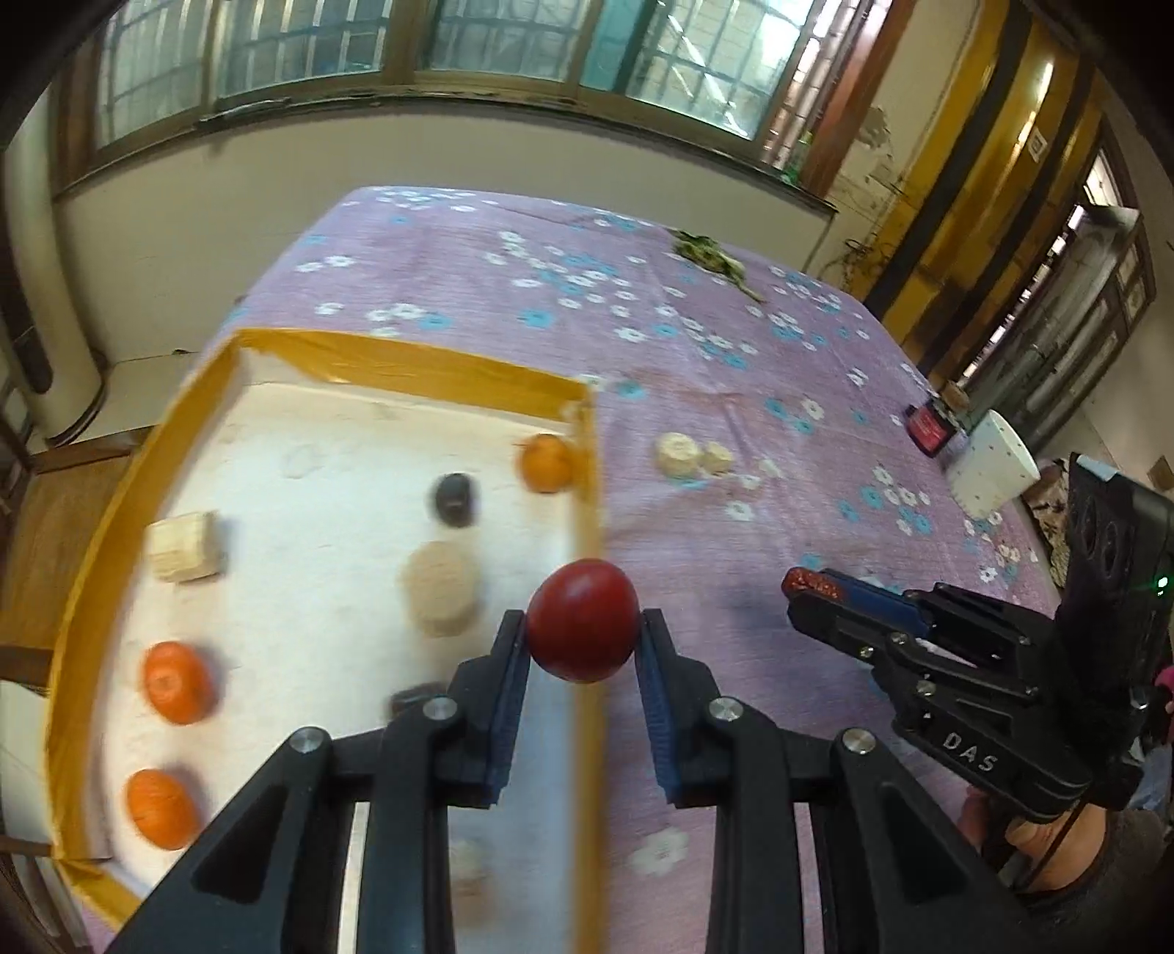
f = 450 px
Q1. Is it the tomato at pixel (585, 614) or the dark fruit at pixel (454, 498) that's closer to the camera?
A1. tomato

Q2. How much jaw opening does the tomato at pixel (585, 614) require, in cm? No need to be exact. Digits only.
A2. 3

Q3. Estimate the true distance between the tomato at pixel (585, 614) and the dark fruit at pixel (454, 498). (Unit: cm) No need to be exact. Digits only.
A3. 13

